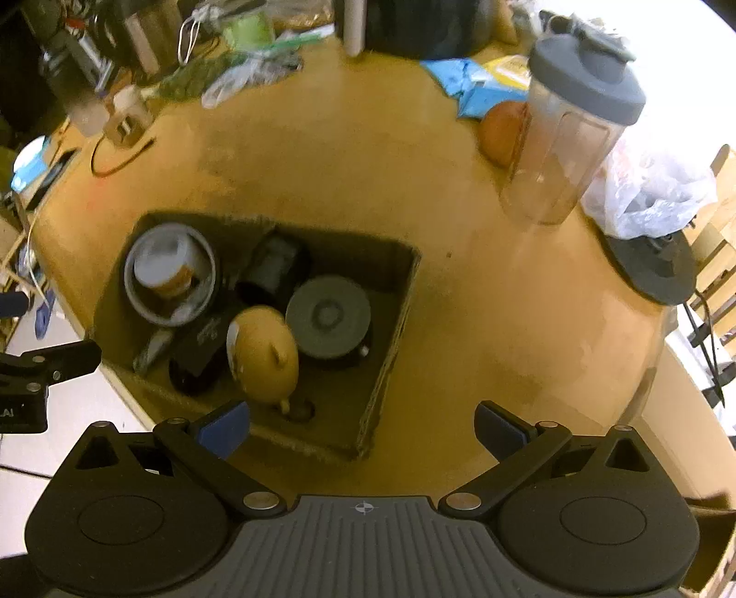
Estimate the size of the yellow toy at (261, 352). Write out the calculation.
Physical size: about 6.4 cm
Edges: (260, 305), (264, 404)
Size in the image = sqrt((264 - 260)^2 + (404 - 305)^2) = 99 px
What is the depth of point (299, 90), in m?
0.411
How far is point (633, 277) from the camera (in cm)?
25.8
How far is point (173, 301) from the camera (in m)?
0.257
